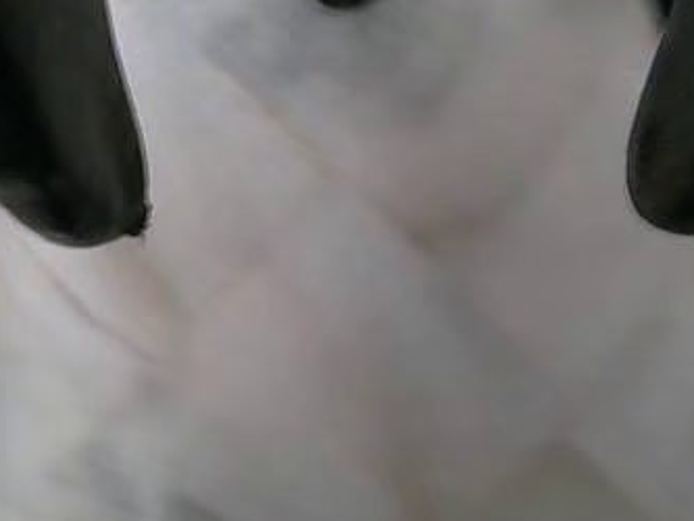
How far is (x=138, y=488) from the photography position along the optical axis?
24.73 inches

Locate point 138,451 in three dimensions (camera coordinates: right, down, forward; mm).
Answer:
(-156, 143, 623)

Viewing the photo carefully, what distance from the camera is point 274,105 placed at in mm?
596

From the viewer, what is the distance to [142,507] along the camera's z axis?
2.072ft

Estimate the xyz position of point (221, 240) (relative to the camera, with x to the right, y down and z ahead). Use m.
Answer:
(-0.090, -0.014, 0.606)

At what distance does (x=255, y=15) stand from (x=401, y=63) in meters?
0.107

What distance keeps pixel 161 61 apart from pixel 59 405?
259 mm

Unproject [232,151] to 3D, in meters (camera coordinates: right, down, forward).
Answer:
(-0.081, -0.077, 0.598)

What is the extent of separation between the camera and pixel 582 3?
607 millimetres

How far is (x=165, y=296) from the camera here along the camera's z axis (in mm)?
608

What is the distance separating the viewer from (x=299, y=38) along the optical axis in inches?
23.34

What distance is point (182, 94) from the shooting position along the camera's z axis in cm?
59.0

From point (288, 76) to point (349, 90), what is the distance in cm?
4.4

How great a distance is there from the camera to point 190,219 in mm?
602

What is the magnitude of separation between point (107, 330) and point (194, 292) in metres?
0.069

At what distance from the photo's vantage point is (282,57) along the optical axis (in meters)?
0.593
